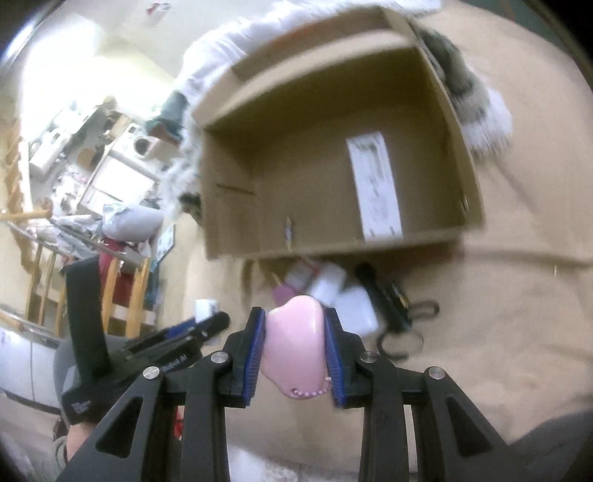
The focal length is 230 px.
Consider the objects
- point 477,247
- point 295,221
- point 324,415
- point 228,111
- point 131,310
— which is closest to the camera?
point 477,247

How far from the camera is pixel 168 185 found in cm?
45.8

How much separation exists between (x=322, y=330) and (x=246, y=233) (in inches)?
9.48

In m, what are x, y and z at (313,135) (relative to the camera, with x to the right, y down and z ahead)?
(0.026, -0.171, 0.288)

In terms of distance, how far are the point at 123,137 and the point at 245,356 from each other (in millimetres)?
3298

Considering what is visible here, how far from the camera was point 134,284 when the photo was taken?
133.1cm

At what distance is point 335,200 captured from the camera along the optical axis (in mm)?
280

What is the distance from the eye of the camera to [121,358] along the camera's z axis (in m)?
0.118

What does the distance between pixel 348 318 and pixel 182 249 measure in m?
1.428

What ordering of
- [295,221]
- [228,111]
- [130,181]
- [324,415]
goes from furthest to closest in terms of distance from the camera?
[130,181] → [295,221] → [228,111] → [324,415]

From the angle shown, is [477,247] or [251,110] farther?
[251,110]

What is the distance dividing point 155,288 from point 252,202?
1.486 meters

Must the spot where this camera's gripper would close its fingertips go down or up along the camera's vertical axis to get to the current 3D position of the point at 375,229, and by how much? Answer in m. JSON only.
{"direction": "up", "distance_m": 0.067}

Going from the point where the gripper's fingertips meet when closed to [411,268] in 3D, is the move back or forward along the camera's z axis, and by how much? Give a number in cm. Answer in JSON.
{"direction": "forward", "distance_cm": 8.8}

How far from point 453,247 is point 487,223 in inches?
2.06

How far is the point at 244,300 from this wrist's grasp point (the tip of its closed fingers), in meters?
0.205

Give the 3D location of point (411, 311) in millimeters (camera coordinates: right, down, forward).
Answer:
(116, 54, 203)

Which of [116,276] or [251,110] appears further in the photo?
[116,276]

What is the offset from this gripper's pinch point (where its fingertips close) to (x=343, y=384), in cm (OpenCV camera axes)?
(1.5, 0.5, -6.3)

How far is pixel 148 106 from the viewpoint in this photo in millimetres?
2196

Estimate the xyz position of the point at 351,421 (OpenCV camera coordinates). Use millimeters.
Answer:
(59, 171, 188)

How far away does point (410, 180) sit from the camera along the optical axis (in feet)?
0.749

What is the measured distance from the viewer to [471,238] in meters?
0.188

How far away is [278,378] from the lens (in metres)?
0.101

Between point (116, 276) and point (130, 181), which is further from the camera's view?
point (130, 181)

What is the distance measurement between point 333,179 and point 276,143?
0.114m

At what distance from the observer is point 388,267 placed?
0.760ft
